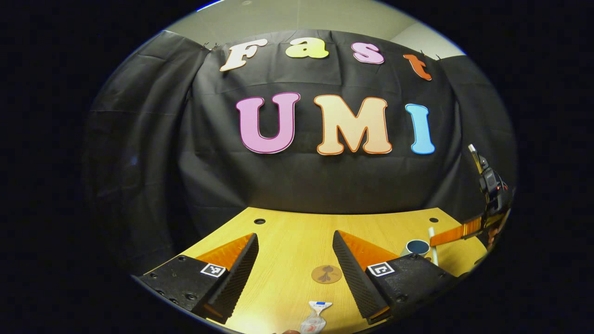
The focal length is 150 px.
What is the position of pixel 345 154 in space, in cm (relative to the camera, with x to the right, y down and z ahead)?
(20.9, -7.4, 61.6)

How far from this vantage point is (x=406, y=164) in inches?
22.71

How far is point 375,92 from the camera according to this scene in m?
0.551

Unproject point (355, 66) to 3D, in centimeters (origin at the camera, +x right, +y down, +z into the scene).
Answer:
(30.5, -61.4, 54.9)

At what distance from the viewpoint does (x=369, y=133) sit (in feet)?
1.923

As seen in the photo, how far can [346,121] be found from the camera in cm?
58.8

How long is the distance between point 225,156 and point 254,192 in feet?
0.840

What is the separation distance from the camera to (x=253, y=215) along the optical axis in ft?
2.125

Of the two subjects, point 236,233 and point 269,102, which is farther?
point 269,102

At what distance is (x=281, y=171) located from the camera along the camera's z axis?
0.670 m

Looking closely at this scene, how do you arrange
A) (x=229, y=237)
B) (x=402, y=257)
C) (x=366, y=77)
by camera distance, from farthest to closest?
(x=366, y=77), (x=229, y=237), (x=402, y=257)

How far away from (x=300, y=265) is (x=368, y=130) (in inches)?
25.12

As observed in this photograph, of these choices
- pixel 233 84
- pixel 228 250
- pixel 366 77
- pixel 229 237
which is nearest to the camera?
pixel 228 250

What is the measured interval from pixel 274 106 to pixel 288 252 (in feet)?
2.157

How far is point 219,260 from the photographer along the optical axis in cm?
7.9

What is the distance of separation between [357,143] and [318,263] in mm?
548

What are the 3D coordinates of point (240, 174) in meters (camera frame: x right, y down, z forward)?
(-0.284, 0.025, 0.698)

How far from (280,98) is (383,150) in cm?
52.9

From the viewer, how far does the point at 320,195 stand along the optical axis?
67.6 cm

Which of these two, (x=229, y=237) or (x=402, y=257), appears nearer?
(x=402, y=257)

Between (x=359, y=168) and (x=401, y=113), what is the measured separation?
388 mm

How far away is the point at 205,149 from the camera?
0.665 metres

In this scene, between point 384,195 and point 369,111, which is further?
point 384,195
